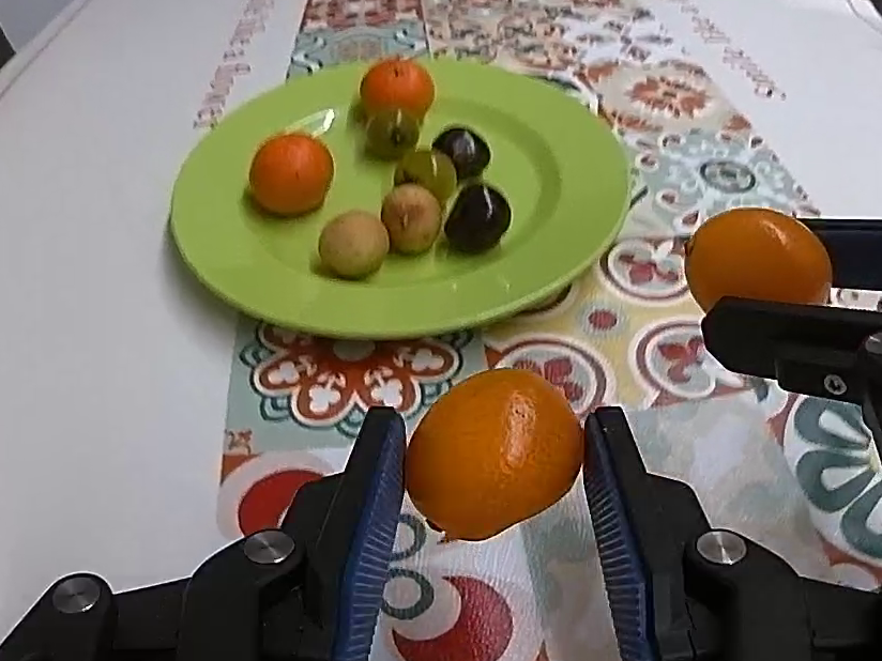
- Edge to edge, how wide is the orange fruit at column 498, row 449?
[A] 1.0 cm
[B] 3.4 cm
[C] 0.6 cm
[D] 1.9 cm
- [B] 3.4 cm
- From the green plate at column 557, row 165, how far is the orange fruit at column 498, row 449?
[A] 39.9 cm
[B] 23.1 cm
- [B] 23.1 cm
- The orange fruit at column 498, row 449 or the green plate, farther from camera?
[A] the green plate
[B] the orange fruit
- [A] the green plate
